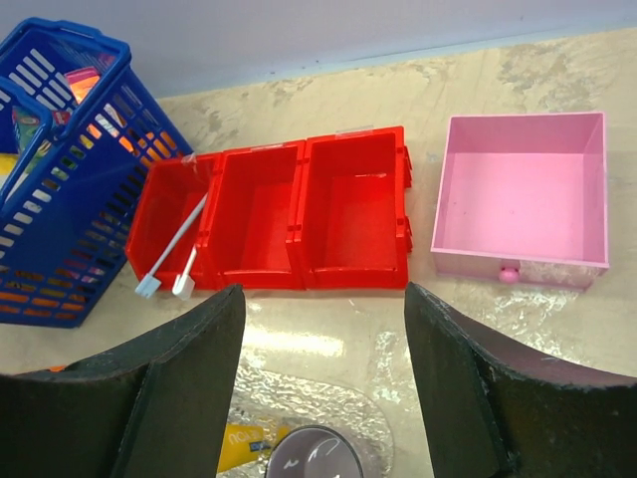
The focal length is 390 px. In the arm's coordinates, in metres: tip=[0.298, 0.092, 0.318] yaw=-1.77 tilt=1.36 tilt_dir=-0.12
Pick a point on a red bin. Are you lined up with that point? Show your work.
Red bin: pixel (353, 269)
Where the gripper would land if it went straight down: (421, 389)
Offset right in the image ≈ -0.055 m
Offset up in the image ≈ 0.122 m
Image right, in the arm's axes = (cos(yaw), sin(yaw)) = (cos(-1.77), sin(-1.77)) = (-0.198, -0.980)
Image up, in the arm's axes = (-sin(yaw), cos(yaw)) = (0.980, -0.198)
Move = offset right · image right + offset up · image up = -0.055 · (-0.198, -0.980) + 0.122 · (0.980, -0.198) = (0.130, 0.030) m
Goal = tip + move = (0.298, 0.092) + (0.130, 0.030) = (0.428, 0.122) m
Distance to move = √(0.130² + 0.030²) = 0.133 m
Lined up (within 0.02 m)? 0.133 ≥ 0.02, so no
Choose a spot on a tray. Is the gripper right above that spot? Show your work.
Tray: pixel (328, 403)
Where the gripper would land if it went straight down: (421, 389)
Offset right in the image ≈ -0.102 m
Offset up in the image ≈ -0.011 m
Image right, in the arm's axes = (cos(yaw), sin(yaw)) = (cos(-1.77), sin(-1.77)) = (-0.198, -0.980)
Image up, in the arm's axes = (-sin(yaw), cos(yaw)) = (0.980, -0.198)
Move = offset right · image right + offset up · image up = -0.102 · (-0.198, -0.980) + (-0.011) · (0.980, -0.198) = (0.009, 0.102) m
Goal = tip + move = (0.298, 0.092) + (0.009, 0.102) = (0.307, 0.194) m
Distance to move = √(0.009² + 0.102²) = 0.102 m
Lined up (within 0.02 m)? 0.102 ≥ 0.02, so no
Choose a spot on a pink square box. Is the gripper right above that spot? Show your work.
Pink square box: pixel (523, 189)
Where the gripper would land if it went straight down: (421, 389)
Offset right in the image ≈ 0.139 m
Offset up in the image ≈ 0.212 m
Image right, in the arm's axes = (cos(yaw), sin(yaw)) = (cos(-1.77), sin(-1.77)) = (-0.198, -0.980)
Image up, in the arm's axes = (-sin(yaw), cos(yaw)) = (0.980, -0.198)
Move = offset right · image right + offset up · image up = 0.139 · (-0.198, -0.980) + 0.212 · (0.980, -0.198) = (0.180, -0.178) m
Goal = tip + move = (0.298, 0.092) + (0.180, -0.178) = (0.478, -0.086) m
Distance to move = √(0.180² + (-0.178)²) = 0.253 m
Lined up (within 0.02 m)? 0.253 ≥ 0.02, so no
